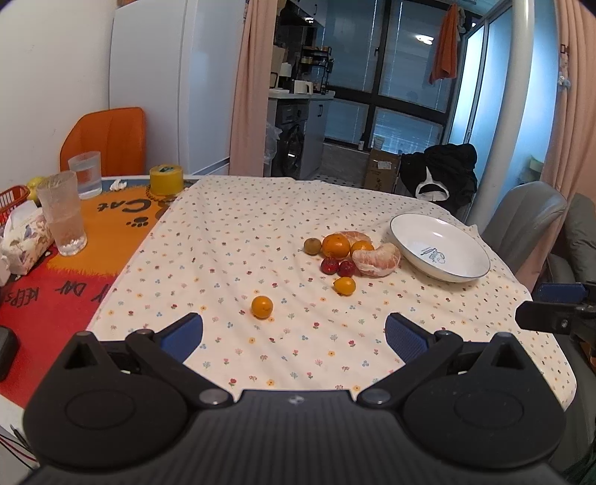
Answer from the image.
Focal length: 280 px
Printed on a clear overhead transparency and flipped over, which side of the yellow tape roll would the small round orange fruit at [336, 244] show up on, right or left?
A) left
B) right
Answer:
A)
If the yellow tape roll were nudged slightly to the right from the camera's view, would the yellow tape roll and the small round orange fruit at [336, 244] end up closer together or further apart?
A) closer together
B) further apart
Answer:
A)
